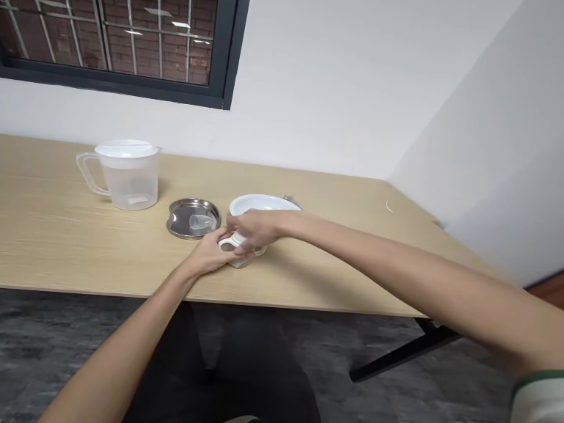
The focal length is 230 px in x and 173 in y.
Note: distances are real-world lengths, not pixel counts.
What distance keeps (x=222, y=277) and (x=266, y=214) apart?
0.728 feet

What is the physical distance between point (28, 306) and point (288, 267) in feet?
3.929

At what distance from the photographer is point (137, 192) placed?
21.82 inches

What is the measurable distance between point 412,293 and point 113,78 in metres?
1.160

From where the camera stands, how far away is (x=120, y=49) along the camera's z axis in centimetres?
127.5

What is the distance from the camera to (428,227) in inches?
34.70

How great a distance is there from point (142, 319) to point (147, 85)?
0.999 m

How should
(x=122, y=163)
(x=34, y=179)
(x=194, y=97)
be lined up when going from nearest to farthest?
(x=122, y=163) → (x=34, y=179) → (x=194, y=97)

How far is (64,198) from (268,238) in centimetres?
61.4

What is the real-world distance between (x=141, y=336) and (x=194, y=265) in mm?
137

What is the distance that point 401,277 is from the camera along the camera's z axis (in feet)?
0.885

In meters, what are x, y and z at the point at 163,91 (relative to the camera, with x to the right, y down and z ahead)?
(-0.457, -0.620, 0.760)

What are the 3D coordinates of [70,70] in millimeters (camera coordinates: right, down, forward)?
(-785, -692, 655)

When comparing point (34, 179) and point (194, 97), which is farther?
point (194, 97)

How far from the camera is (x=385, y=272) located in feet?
0.906

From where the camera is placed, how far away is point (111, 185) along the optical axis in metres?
0.501

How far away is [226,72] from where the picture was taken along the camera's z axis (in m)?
0.757

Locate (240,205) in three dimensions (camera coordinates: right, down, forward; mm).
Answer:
(-110, -22, 599)

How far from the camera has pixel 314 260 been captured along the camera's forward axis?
546 mm

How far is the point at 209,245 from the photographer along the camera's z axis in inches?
16.65

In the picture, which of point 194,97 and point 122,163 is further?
point 194,97

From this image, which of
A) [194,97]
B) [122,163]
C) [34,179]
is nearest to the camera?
[122,163]
